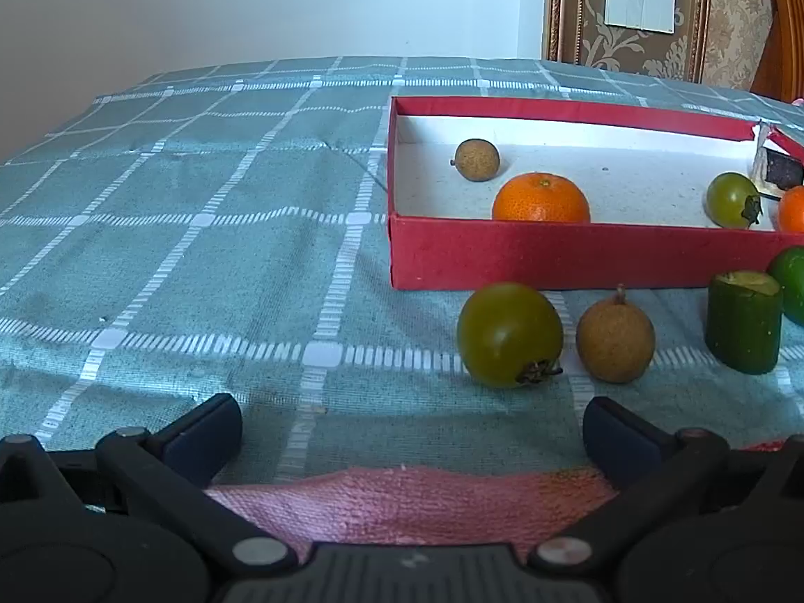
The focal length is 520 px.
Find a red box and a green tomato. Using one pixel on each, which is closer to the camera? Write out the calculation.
Red box: pixel (642, 167), depth ≈ 33.5 cm
Green tomato: pixel (510, 330), depth ≈ 15.3 cm
Compare the depths: 15.3 < 33.5
Closer: green tomato
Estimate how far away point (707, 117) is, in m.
0.359
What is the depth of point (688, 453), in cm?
8.3
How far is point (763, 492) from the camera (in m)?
0.066
